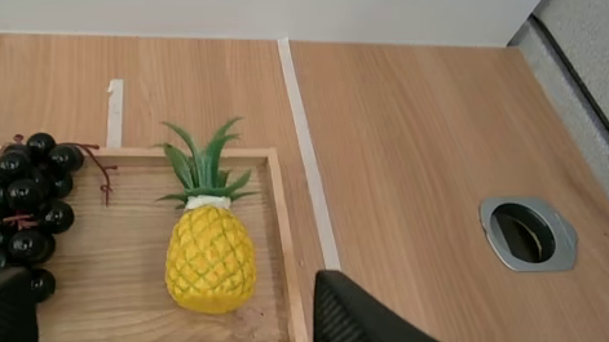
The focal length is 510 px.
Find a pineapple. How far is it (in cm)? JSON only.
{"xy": [211, 261], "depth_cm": 29.8}
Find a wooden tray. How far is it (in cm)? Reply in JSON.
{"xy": [111, 319], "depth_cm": 32.8}
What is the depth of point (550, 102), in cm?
50.8
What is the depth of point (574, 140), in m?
0.482
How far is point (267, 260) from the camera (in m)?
0.365
